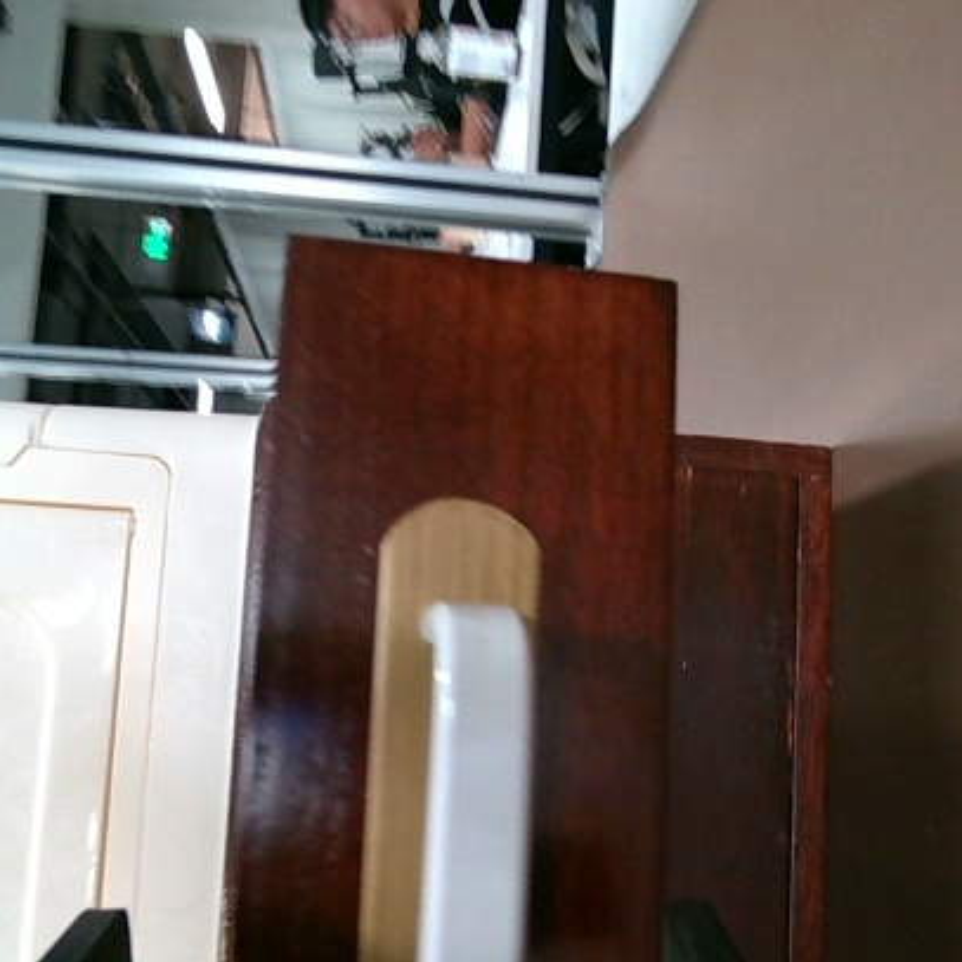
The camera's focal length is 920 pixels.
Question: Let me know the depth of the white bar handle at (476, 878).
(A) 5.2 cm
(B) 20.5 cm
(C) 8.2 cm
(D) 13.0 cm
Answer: D

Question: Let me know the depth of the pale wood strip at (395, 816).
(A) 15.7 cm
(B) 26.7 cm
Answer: A

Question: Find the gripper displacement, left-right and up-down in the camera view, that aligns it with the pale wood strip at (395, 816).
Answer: 0.1 cm right; 1.3 cm up.

